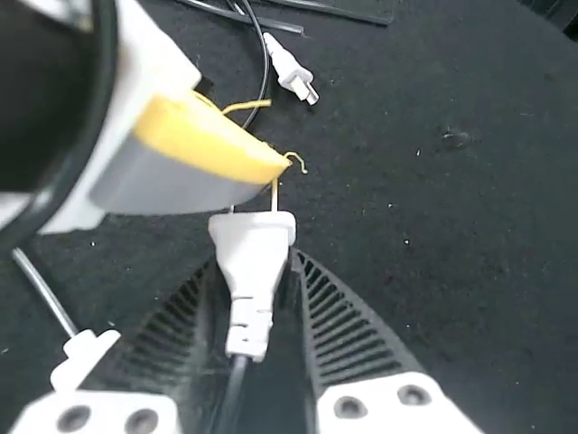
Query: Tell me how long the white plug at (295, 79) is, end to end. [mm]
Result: 43
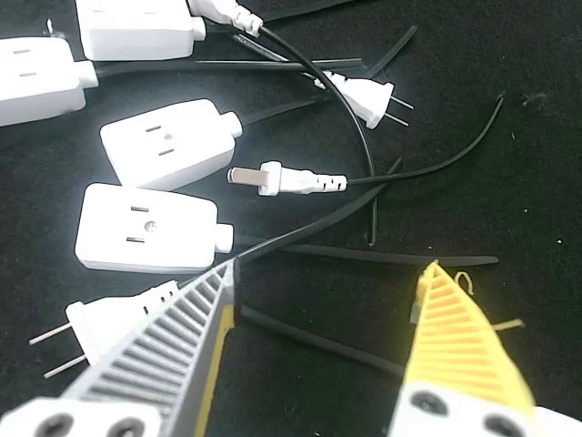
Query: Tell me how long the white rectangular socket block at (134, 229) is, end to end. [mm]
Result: 56
